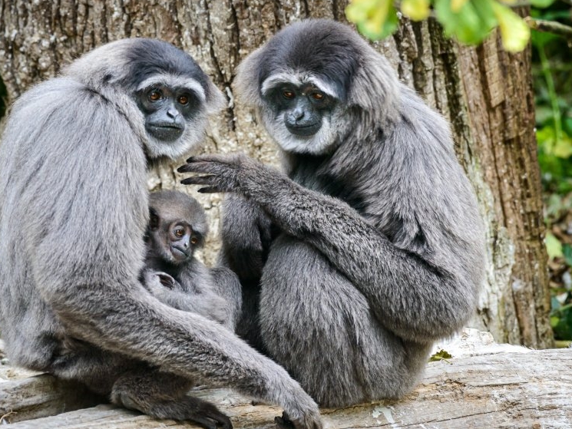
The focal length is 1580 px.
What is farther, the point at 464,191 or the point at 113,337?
the point at 464,191

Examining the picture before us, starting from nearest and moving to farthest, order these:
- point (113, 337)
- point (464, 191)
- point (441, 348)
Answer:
point (113, 337) → point (464, 191) → point (441, 348)

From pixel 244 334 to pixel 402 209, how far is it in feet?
6.57

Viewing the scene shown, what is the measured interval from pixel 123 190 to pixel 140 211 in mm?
305

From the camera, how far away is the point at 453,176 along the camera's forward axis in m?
12.0

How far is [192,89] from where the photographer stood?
11.9 meters

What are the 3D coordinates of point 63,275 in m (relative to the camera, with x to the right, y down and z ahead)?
(-1.42, 0.39, 10.09)

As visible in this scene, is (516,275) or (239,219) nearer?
(239,219)

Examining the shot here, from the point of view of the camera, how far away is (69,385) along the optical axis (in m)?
11.9

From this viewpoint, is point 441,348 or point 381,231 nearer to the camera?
point 381,231

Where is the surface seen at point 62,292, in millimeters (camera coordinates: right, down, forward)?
(-1435, 503, 10152)

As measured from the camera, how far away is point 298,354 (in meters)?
11.5

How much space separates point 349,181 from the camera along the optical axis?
12.3 metres

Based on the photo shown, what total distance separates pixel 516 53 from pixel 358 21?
10.8m

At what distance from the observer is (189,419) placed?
35.5 feet

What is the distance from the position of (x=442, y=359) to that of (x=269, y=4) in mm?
4165

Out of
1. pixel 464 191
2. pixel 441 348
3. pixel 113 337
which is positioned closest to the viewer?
pixel 113 337

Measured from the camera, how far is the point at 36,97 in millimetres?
11591

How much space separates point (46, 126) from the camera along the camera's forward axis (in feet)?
35.3

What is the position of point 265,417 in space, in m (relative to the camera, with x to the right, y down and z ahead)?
(-0.15, 1.46, 11.36)

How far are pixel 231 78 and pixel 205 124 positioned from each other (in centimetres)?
323

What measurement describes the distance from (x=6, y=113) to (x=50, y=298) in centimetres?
675

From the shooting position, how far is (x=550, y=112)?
2973 centimetres
